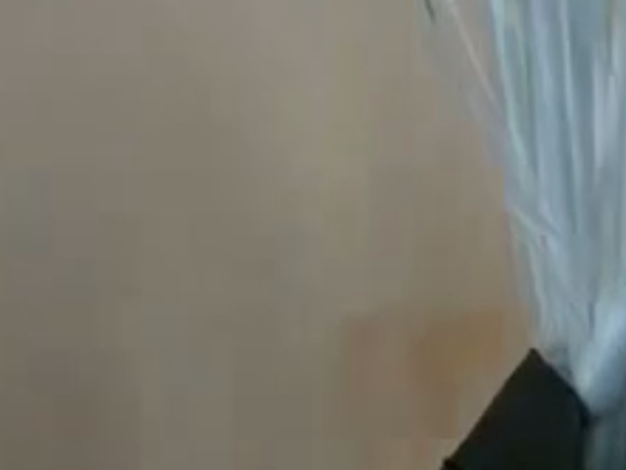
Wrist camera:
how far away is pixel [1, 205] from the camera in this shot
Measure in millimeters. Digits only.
217

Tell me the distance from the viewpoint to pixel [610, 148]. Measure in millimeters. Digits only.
101

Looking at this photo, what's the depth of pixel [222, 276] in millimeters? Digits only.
208

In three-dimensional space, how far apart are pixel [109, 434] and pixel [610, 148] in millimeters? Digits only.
144

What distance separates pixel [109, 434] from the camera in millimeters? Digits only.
211

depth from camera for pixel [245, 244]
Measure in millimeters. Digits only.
207

